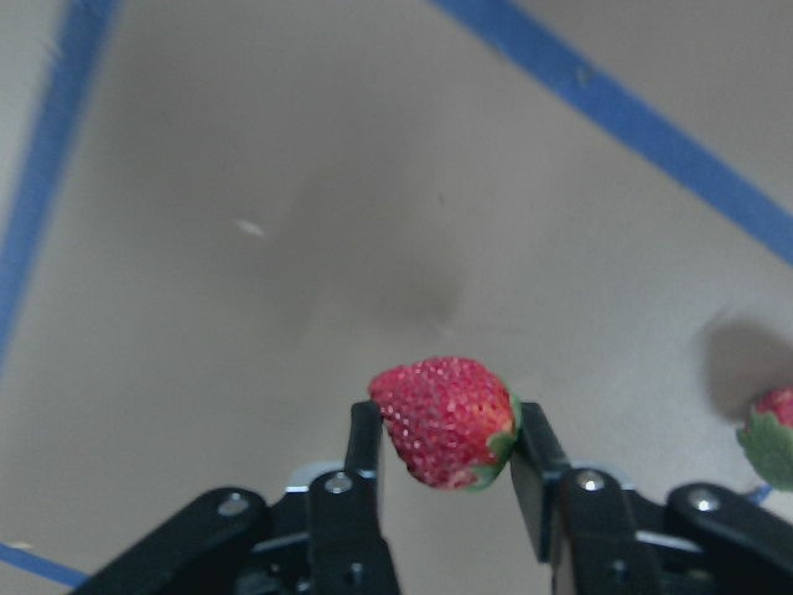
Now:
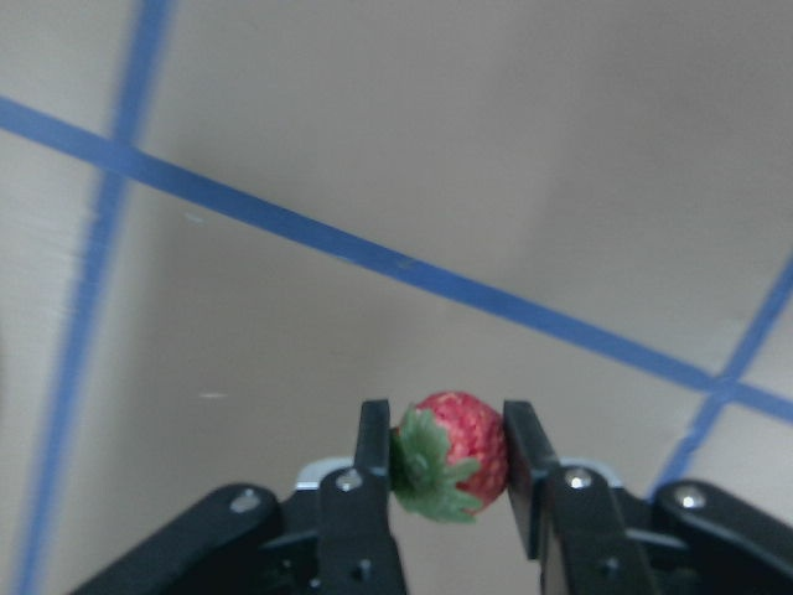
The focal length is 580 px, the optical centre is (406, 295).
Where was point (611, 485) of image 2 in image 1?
on the gripper
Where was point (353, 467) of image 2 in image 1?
on the gripper
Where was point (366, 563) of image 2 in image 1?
on the gripper
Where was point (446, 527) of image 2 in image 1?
hidden
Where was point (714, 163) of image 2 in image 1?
out of view
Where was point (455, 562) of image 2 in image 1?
hidden
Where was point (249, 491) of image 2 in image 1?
on the gripper
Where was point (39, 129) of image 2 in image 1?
out of view
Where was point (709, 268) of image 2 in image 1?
out of view
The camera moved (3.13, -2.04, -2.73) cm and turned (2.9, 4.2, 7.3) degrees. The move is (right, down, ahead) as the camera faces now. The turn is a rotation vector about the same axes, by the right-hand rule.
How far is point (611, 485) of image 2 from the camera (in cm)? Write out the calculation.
Match in image 1: it moves with the camera, so can't triangulate
Depth: about 11.1 cm
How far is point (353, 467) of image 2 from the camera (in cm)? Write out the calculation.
Match in image 1: it moves with the camera, so can't triangulate
Depth: about 11.8 cm
